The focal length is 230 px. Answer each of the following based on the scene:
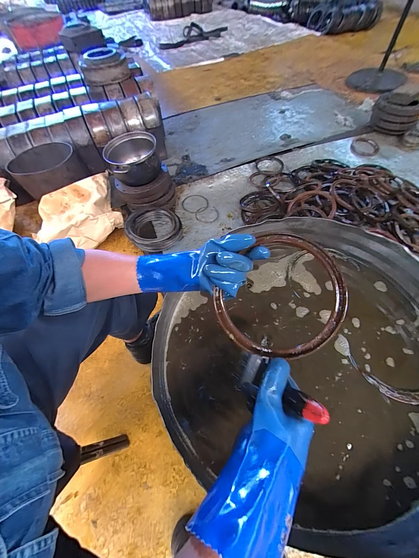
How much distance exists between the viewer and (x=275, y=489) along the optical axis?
22.2 cm

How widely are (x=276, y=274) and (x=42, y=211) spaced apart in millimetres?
924

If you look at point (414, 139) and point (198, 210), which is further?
point (414, 139)

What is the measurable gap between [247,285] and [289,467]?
348mm

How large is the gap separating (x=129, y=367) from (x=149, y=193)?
679 mm

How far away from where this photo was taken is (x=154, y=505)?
1.875ft

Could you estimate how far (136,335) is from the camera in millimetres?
626

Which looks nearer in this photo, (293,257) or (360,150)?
(293,257)

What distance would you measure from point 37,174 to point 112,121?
0.47 m

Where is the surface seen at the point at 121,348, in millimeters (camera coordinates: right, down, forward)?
(-305, 243, 780)

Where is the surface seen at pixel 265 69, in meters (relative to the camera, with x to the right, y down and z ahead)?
(0.528, -1.968, 2.112)

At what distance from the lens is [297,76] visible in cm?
211.9

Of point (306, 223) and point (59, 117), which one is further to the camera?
point (59, 117)

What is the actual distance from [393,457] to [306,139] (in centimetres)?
157.5

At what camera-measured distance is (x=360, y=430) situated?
387 mm

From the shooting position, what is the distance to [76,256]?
32.9 cm

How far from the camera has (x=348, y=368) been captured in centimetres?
43.9

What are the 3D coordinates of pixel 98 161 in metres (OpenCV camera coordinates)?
(-0.589, -0.629, 1.200)

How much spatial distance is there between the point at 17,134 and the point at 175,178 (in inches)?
31.90

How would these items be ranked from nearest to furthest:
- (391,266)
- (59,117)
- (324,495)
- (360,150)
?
(324,495) < (391,266) < (59,117) < (360,150)

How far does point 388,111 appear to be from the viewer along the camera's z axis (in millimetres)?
1414

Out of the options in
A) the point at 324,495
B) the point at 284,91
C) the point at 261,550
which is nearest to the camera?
the point at 261,550

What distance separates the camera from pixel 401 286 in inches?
20.06
